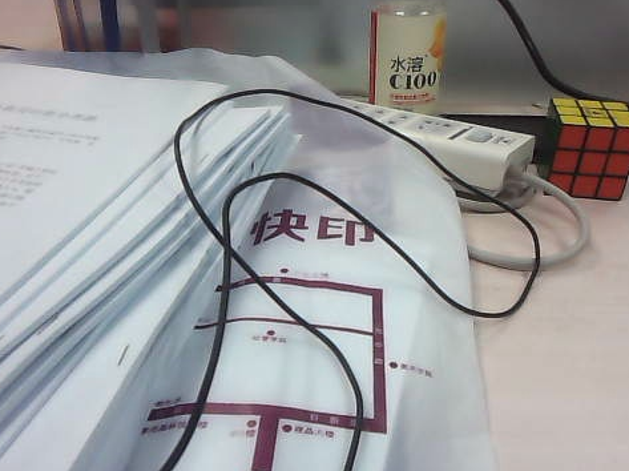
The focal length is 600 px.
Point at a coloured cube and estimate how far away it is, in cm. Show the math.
Pixel: (592, 135)
Opposite edges: (584, 196), (598, 101)
Size in the image = sqrt((598 - 584)**2 + (196 - 101)**2) = 96 px
Real size ~ 7.5 cm
Depth = focal length * real size / size in the image = 600 * 7.5 / 96 = 46.9 cm
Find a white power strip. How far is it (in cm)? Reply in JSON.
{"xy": [480, 155], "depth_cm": 43.3}
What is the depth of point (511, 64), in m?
0.626
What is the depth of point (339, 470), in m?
0.229
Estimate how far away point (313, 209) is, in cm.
38.0
